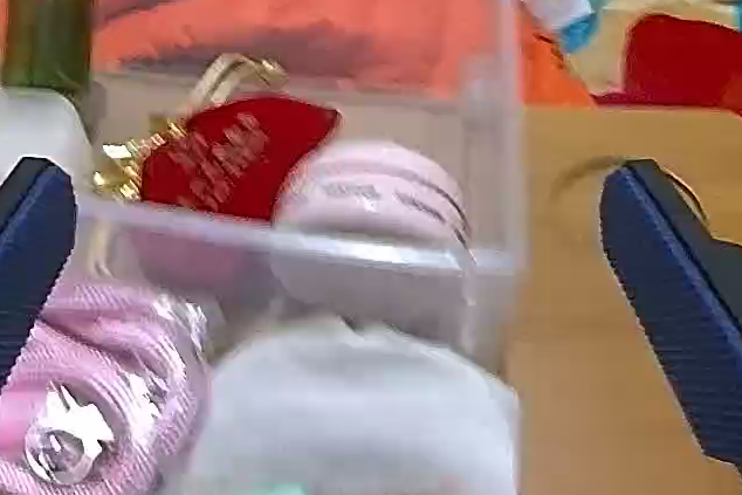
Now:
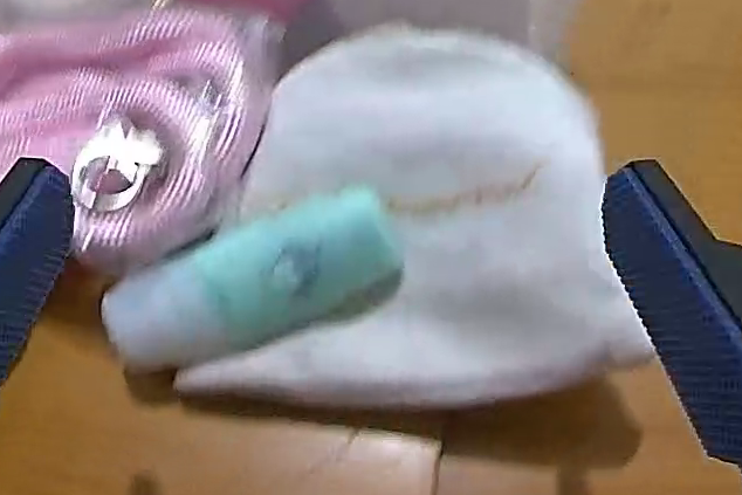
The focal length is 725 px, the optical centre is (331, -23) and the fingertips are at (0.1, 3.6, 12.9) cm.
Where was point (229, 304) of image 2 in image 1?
out of view
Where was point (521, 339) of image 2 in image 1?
out of view
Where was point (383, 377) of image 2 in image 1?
out of view
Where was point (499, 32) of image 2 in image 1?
[433, 332]
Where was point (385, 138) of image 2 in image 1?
[317, 439]
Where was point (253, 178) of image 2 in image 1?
[194, 462]
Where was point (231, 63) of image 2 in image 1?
[172, 356]
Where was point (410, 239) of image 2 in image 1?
out of view
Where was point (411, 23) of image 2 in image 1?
[347, 320]
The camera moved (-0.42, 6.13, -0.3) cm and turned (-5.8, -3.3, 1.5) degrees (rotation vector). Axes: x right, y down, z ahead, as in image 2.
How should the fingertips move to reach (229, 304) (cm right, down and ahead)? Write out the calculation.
Same point in image 1: out of view, so can't triangulate
Depth ≈ 14.8 cm
Right of the camera ≈ -2.3 cm
Down from the camera ≈ 7.2 cm
From the fingertips = (right, down, depth) - fingertips = (-2.3, 7.2, 14.8) - (0.1, 3.6, 12.9) = (-2.4, 3.6, 1.9) cm
Between the fingers? no
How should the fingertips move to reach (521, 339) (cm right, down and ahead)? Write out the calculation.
Same point in image 1: out of view, so can't triangulate
Depth ≈ 13.6 cm
Right of the camera ≈ 4.0 cm
Down from the camera ≈ 7.7 cm
From the fingertips = (right, down, depth) - fingertips = (4.0, 7.7, 13.6) - (0.1, 3.6, 12.9) = (3.9, 4.1, 0.7) cm
Between the fingers? no
